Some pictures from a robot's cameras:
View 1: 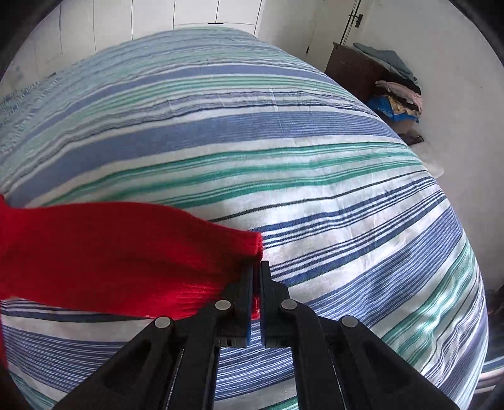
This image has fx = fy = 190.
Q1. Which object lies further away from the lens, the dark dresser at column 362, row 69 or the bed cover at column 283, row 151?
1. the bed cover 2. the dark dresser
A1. 2. the dark dresser

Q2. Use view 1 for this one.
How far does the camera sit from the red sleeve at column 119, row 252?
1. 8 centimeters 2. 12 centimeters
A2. 2. 12 centimeters

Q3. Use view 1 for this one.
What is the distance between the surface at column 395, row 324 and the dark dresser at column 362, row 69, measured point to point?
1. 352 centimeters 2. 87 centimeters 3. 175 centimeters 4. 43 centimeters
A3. 3. 175 centimeters

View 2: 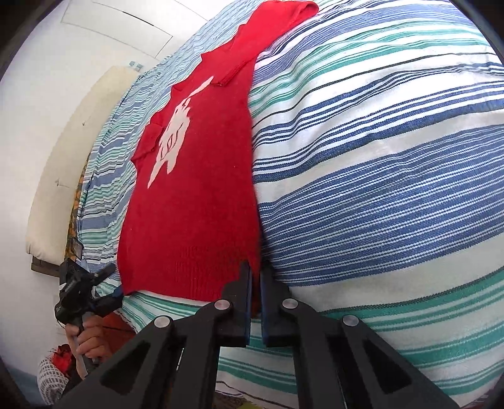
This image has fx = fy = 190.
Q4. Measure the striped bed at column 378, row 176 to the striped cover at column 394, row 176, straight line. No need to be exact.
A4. 1 centimeter

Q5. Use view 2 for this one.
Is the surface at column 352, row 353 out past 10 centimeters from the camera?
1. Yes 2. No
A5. 2. No

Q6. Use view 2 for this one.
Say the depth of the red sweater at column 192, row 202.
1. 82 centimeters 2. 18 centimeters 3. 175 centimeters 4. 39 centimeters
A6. 2. 18 centimeters

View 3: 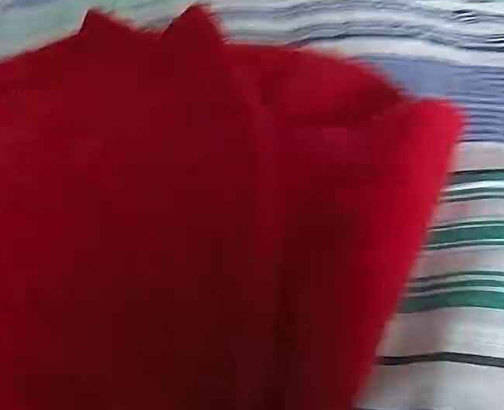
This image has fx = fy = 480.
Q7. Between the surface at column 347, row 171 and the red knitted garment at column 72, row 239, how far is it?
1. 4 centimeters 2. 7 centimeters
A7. 2. 7 centimeters

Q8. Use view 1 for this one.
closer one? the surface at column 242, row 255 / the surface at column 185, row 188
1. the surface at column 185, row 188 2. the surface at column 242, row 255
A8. 2. the surface at column 242, row 255

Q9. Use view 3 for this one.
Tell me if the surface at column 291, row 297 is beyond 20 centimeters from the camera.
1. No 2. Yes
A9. 1. No

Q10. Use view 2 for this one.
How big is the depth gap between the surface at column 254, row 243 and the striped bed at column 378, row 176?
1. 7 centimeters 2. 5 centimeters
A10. 2. 5 centimeters

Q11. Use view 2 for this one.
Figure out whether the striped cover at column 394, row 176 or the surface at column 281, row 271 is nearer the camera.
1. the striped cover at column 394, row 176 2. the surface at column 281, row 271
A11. 1. the striped cover at column 394, row 176

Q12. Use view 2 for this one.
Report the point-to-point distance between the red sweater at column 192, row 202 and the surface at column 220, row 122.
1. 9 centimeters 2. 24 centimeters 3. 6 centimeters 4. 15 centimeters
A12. 1. 9 centimeters

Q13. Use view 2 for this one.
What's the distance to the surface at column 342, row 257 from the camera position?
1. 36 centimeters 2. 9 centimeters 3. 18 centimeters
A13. 2. 9 centimeters

